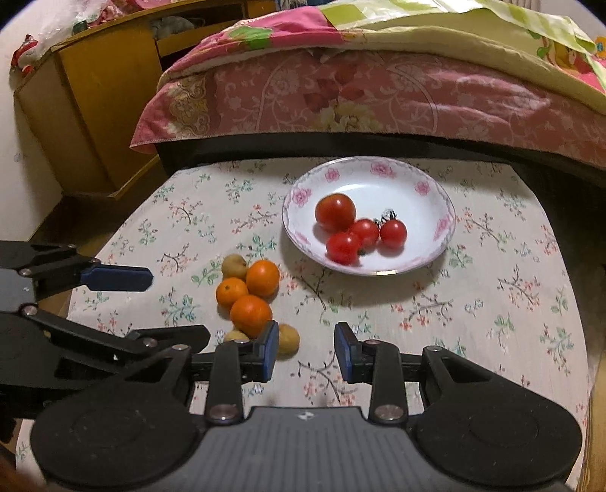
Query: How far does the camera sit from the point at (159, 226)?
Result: 35.6 centimetres
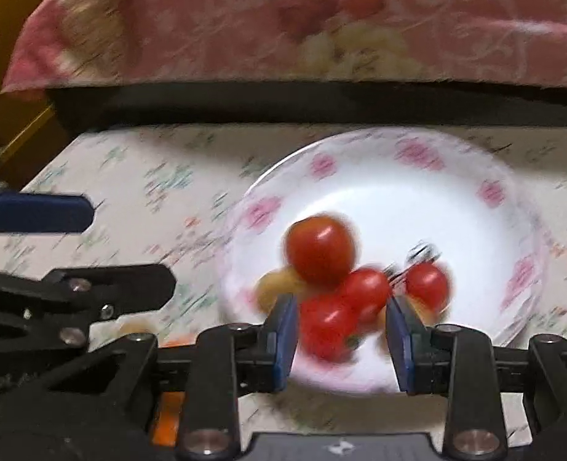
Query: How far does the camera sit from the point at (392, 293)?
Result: 23.0 centimetres
